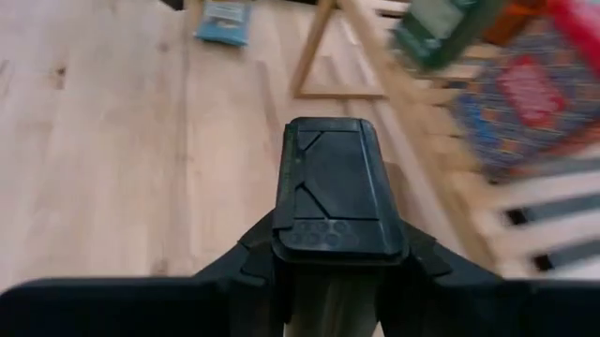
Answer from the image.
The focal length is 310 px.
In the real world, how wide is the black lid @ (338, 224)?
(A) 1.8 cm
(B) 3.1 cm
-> B
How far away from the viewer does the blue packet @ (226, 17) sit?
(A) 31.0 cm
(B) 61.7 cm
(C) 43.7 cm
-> C
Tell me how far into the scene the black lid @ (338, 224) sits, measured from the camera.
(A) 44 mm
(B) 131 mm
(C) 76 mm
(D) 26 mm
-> C
